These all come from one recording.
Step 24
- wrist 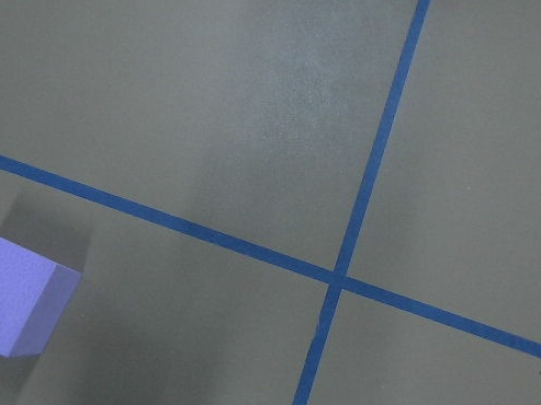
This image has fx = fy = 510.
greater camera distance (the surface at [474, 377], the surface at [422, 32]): the surface at [422, 32]
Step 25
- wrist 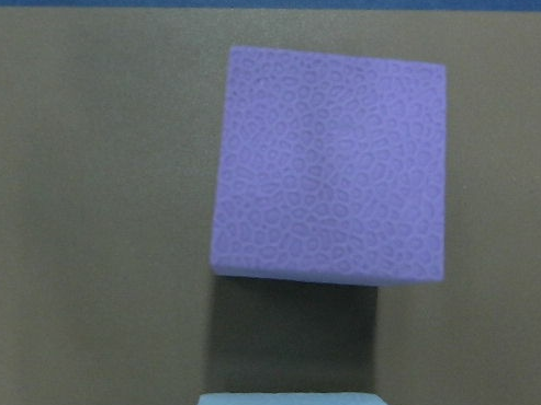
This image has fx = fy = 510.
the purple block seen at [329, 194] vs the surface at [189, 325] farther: the surface at [189, 325]
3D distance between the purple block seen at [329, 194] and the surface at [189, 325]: 3 inches
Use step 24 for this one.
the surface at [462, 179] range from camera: 16 inches
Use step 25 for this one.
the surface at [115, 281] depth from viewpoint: 7 inches
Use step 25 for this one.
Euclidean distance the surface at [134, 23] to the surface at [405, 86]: 5 inches
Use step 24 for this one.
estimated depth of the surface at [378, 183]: 16 inches
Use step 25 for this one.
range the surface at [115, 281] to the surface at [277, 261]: 3 inches
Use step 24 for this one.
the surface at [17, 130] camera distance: 15 inches
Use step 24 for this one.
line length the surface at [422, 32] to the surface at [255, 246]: 9 inches
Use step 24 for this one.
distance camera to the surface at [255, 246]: 15 inches
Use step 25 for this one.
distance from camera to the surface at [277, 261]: 5 inches
